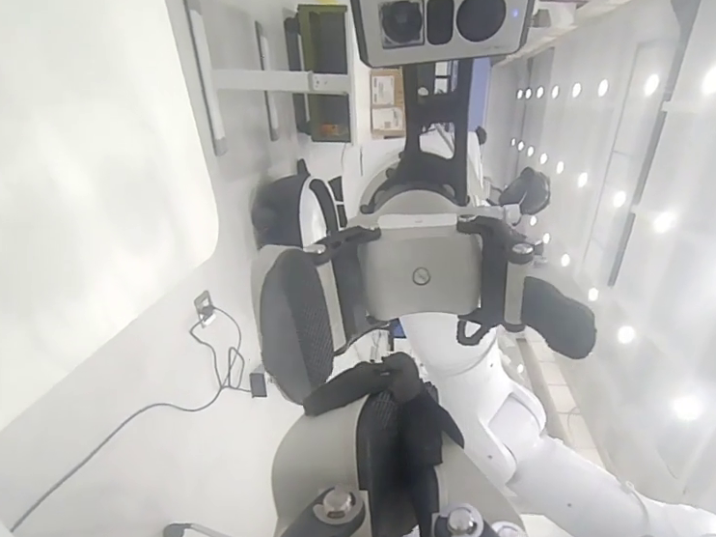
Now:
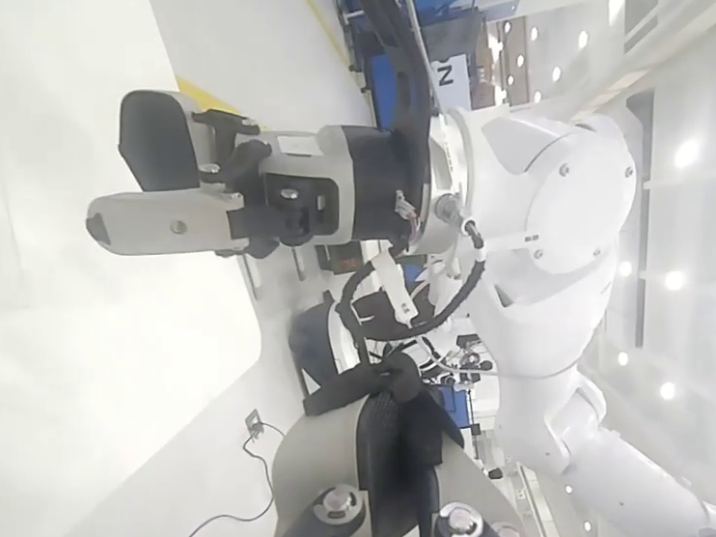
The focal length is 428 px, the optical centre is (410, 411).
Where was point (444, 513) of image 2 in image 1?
moved
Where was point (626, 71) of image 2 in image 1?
out of view
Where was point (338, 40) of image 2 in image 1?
out of view
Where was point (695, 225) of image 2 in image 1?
[699, 164]
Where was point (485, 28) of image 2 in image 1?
out of view
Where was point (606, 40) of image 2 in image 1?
out of view
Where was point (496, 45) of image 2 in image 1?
out of view
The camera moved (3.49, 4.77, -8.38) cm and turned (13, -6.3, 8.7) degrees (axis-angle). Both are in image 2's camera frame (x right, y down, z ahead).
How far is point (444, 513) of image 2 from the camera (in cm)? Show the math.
Match in image 1: it moved, so can't triangulate
Depth by eye ≈ 9.3 cm
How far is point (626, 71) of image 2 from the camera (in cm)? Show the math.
Match in image 1: out of view, so can't triangulate
Depth by eye ≈ 485.7 cm
